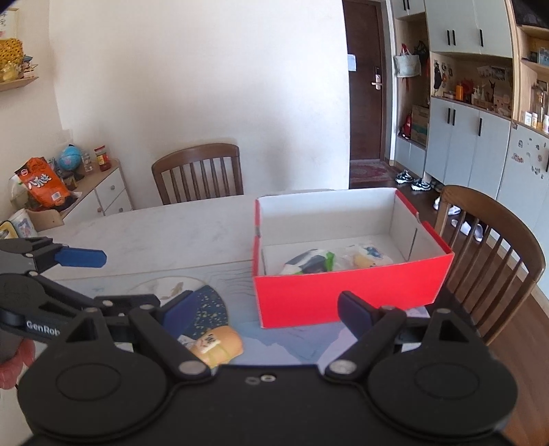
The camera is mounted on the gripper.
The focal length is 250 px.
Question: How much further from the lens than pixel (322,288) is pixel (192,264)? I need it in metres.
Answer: 0.19 m

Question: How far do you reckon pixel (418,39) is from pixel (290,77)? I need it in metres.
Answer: 2.34 m

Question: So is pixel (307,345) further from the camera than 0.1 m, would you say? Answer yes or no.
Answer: yes

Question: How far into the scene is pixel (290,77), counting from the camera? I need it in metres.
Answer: 1.07 m

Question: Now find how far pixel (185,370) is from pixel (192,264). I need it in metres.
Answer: 0.46 m

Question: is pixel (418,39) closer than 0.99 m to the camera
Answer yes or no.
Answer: no

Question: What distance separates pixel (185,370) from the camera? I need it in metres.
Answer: 0.05 m

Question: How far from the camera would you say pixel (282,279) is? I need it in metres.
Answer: 0.29 m

